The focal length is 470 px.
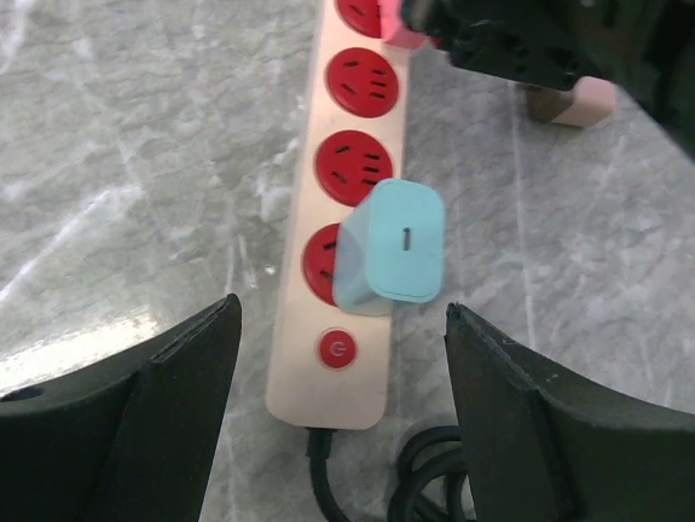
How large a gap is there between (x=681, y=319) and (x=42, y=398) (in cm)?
32.4

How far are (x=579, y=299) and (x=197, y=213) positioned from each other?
0.688ft

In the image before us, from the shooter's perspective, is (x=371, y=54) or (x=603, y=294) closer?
(x=371, y=54)

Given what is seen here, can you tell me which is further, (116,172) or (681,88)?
(116,172)

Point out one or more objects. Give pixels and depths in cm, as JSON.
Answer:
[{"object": "light blue plug", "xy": [393, 247], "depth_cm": 16.0}, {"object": "beige power strip", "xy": [336, 208], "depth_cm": 20.5}]

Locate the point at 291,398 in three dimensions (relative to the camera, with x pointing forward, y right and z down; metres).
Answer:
(0.191, -0.022, 0.055)

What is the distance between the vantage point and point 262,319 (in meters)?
0.216

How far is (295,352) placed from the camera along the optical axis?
193 mm

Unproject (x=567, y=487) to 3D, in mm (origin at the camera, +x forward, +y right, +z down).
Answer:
(62, 29, 30)

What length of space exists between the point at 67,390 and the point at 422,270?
110 mm

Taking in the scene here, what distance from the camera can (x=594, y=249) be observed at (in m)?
0.274

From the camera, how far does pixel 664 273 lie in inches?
11.19

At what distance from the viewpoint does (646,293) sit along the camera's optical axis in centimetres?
27.8

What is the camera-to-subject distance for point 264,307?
217 mm

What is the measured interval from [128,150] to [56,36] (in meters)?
0.064

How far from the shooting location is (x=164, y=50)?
0.760ft

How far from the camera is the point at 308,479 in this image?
0.677ft

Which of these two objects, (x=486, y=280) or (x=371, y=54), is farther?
(x=486, y=280)
